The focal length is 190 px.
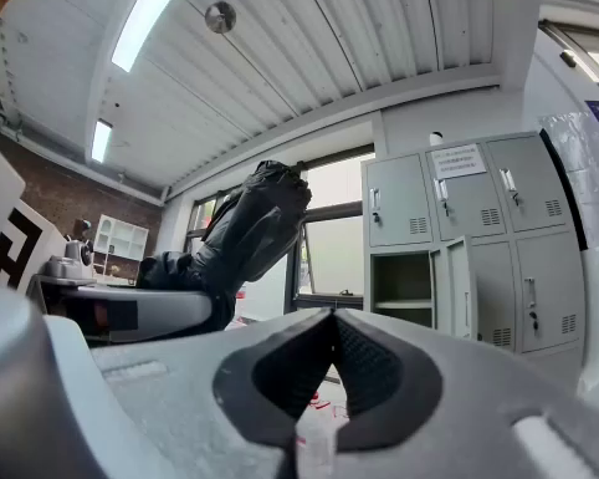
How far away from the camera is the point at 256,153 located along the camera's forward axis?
7.260 ft

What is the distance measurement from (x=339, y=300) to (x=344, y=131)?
1572mm

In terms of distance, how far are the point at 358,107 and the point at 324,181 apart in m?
0.85

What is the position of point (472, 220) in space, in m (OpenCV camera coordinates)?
(0.659, -0.056, 0.536)

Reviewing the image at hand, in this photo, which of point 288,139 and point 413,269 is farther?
point 288,139

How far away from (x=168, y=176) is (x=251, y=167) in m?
2.20

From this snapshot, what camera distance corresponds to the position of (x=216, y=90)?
1512mm

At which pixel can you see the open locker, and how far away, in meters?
[406,289], 0.985 meters

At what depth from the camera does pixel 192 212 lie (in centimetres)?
361.9

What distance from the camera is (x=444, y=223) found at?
60.4 cm

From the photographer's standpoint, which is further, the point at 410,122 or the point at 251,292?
the point at 251,292

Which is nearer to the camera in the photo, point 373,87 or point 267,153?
point 373,87

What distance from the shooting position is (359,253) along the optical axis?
1.68 metres

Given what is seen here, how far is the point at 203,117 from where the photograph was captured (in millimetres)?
1879

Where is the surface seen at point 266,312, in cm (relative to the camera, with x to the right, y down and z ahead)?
(-37.2, 81.1, 204.9)

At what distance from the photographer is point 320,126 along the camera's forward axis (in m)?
1.68

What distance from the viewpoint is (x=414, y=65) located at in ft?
3.30

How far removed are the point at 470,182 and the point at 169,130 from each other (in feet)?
10.33
